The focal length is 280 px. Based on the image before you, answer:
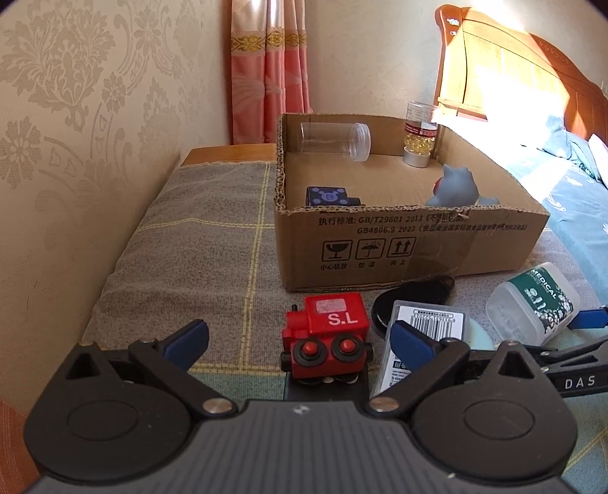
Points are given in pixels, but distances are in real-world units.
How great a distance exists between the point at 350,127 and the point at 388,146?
0.084m

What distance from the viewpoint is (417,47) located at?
1042 mm

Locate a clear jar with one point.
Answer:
(336, 138)

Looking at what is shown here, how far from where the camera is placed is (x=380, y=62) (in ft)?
3.668

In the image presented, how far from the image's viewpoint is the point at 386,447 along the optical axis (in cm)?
4.5

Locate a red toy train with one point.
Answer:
[326,334]

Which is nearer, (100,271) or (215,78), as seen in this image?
(100,271)

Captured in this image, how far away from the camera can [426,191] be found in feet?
1.029

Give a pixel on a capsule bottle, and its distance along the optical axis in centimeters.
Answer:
(420, 138), 34.0 centimeters

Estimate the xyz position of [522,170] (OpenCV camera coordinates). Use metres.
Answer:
(0.772, -0.297, 0.730)

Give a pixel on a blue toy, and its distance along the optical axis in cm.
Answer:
[328, 195], 24.3 cm

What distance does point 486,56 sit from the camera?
0.912 metres

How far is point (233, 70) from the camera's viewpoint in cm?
68.0

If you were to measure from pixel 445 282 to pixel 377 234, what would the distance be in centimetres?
8.7

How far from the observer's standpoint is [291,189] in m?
0.304

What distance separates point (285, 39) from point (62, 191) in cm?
89.8

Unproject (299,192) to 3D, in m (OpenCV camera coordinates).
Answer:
(-0.002, -0.067, 0.298)

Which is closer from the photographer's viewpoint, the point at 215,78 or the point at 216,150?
the point at 216,150

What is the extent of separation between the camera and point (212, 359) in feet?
0.586

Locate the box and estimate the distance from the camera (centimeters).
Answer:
(380, 243), 19.0 centimeters

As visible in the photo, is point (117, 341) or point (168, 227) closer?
point (117, 341)

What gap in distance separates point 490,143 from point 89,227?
4.049 ft
